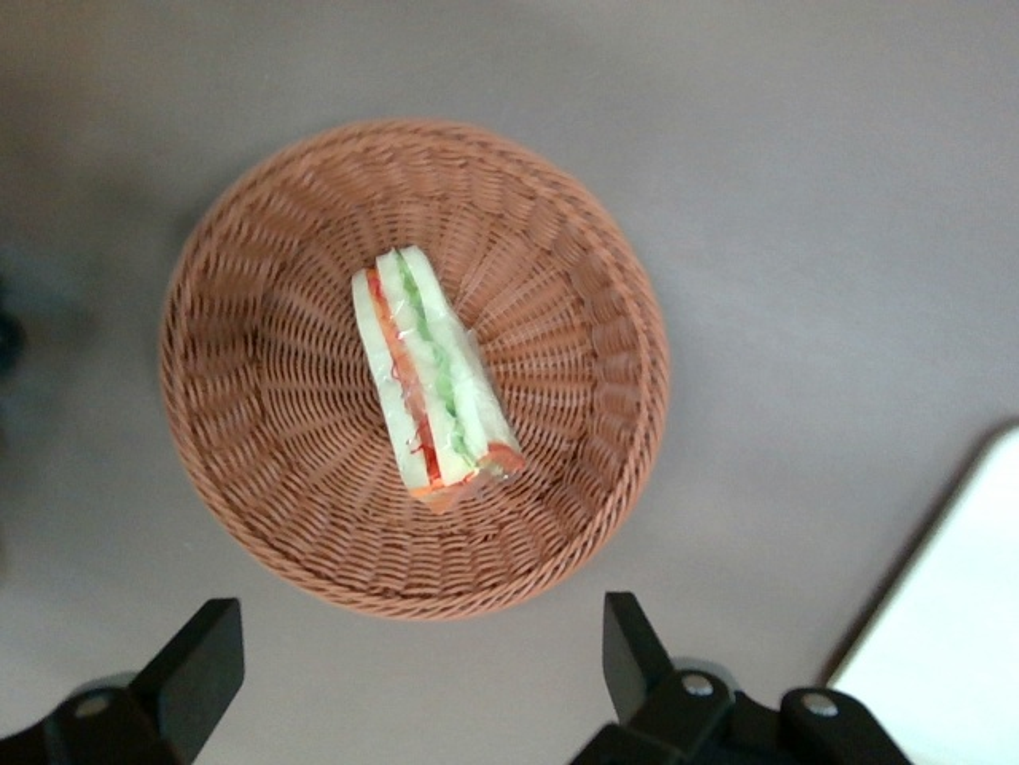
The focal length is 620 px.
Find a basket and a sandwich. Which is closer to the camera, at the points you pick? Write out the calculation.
Basket: pixel (287, 525), depth: about 39.6 cm
Sandwich: pixel (430, 373), depth: about 31.0 cm
Comparison: 31.0 < 39.6
Answer: sandwich
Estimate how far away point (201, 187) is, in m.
0.38
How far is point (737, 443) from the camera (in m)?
0.41
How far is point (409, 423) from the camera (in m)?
0.30
